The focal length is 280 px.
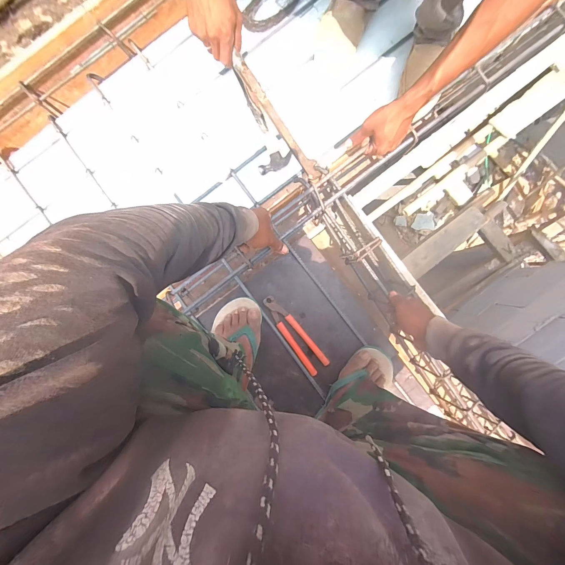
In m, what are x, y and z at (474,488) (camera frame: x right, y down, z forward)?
(0.197, 0.211, 0.291)

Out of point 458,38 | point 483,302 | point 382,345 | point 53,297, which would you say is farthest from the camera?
point 483,302

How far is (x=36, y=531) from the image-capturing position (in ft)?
0.394

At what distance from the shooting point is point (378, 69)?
0.717m

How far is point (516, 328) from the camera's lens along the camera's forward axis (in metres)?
1.284

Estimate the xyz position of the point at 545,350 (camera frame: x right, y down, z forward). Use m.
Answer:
(0.995, 0.256, 1.073)

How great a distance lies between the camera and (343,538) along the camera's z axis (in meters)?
0.170

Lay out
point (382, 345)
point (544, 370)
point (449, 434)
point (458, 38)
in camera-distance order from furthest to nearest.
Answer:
point (382, 345)
point (458, 38)
point (449, 434)
point (544, 370)

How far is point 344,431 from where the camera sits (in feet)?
1.891

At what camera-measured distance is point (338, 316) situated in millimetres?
710

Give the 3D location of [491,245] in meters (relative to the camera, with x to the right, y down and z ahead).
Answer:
(1.386, -0.245, 1.882)

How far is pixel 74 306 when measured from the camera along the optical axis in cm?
18.3

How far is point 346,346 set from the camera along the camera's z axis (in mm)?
714

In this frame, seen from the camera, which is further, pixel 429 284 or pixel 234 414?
pixel 429 284

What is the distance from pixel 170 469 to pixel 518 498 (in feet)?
1.068

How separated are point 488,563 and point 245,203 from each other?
69.3cm

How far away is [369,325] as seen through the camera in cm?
71.8

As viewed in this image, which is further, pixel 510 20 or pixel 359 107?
pixel 359 107

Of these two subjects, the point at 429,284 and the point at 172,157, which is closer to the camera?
the point at 172,157

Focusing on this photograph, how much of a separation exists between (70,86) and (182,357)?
909mm

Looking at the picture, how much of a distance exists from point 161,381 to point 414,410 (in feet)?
1.538

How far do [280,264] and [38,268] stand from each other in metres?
0.546

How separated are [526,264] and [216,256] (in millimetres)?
2146
